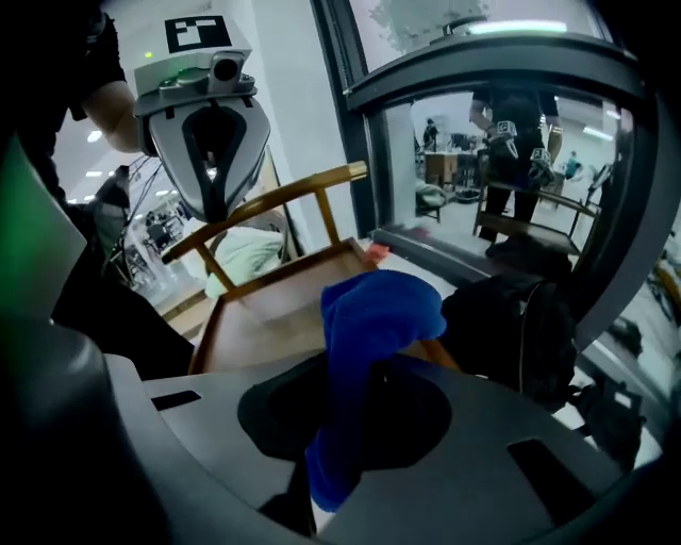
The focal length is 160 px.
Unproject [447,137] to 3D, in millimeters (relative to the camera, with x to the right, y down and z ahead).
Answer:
(2336, -3119, 2741)

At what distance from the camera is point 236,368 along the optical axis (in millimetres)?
156

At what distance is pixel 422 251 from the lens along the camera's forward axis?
63.6cm

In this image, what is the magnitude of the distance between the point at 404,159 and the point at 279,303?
964 millimetres

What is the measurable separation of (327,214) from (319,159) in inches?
17.76

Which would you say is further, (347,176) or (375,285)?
(347,176)

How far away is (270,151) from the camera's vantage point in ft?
2.259

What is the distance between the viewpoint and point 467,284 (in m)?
0.460

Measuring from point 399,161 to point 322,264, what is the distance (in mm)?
820

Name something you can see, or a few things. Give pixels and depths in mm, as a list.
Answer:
- blue cloth (367, 320): 92 mm
- wooden chair (271, 203): 229 mm

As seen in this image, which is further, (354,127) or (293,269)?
(354,127)

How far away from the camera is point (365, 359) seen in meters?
0.080

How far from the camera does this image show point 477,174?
8.360 feet

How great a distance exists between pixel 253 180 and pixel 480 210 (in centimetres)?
113.7

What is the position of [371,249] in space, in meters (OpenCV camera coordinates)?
(0.121, -0.106, 0.778)

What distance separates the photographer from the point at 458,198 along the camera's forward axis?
2.373 m

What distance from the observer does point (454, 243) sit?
0.675 meters

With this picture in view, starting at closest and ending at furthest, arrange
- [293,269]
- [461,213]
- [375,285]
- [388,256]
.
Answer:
[375,285]
[293,269]
[388,256]
[461,213]
